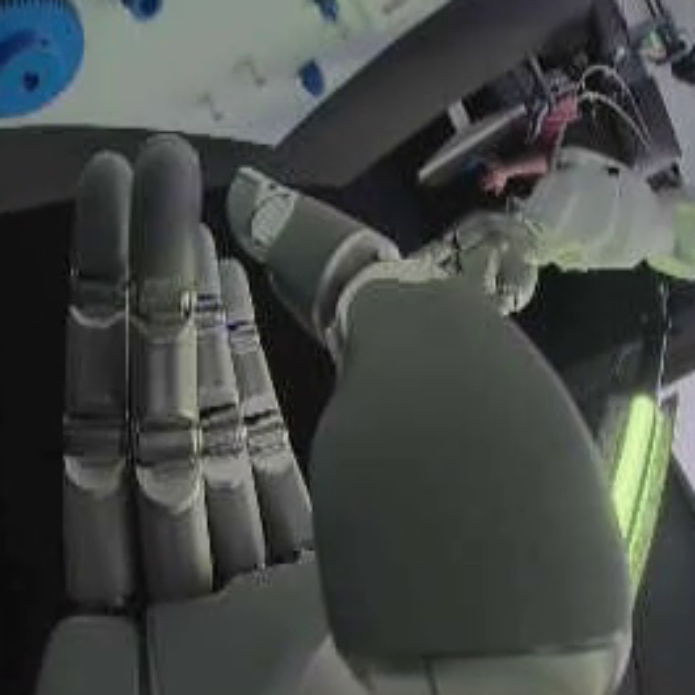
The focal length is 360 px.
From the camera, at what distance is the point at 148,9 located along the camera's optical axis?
0.12m

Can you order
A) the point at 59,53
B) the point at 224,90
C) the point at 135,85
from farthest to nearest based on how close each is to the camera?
the point at 224,90 → the point at 135,85 → the point at 59,53

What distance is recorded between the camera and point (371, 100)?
0.43 metres

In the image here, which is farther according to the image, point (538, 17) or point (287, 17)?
point (538, 17)

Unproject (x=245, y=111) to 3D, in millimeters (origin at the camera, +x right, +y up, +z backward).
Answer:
(-94, 178, -296)

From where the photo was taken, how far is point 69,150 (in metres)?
0.19

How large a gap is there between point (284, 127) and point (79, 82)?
25.4 centimetres

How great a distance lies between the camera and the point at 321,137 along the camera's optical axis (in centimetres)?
46.6

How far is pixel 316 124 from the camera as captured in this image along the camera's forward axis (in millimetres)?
416

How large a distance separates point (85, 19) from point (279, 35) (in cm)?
14.5

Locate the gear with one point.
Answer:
(22, 48)

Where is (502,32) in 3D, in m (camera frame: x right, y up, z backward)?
(0.220, 0.350, -0.396)

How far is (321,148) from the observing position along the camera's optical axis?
1.662 feet

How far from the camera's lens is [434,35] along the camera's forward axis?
1.110 ft

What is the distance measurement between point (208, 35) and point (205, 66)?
0.090 ft

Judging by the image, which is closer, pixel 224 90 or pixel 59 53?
pixel 59 53

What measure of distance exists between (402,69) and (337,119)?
0.10 metres

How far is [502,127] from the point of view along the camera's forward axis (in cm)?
139.1
